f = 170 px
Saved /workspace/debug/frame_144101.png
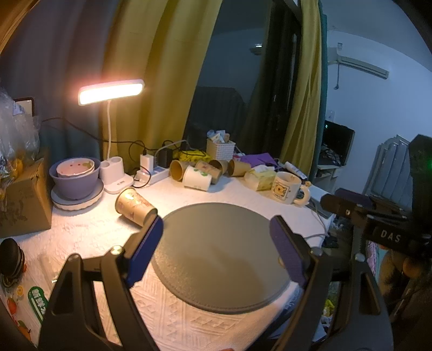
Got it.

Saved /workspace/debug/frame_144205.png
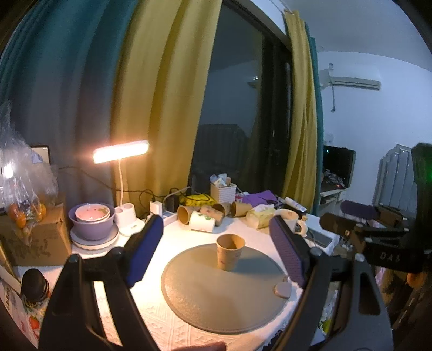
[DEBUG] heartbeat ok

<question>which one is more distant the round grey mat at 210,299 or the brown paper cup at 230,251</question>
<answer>the brown paper cup</answer>
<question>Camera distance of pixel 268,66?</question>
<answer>about 121.3 cm</answer>
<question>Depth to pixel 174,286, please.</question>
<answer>about 30.4 cm</answer>
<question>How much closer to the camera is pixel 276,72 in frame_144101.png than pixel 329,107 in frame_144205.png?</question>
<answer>69.8 cm</answer>
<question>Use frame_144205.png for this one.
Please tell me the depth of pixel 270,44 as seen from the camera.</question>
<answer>about 114.6 cm</answer>
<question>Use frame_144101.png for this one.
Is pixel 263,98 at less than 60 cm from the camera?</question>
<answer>nope</answer>
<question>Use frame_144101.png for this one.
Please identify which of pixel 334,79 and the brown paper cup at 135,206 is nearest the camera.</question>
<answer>the brown paper cup at 135,206</answer>
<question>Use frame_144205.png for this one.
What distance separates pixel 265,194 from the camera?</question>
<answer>about 87.0 cm</answer>
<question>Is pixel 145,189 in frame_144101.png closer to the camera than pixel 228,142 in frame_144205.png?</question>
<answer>yep</answer>
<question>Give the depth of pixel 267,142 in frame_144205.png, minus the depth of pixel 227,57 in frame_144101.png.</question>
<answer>41.6 cm</answer>
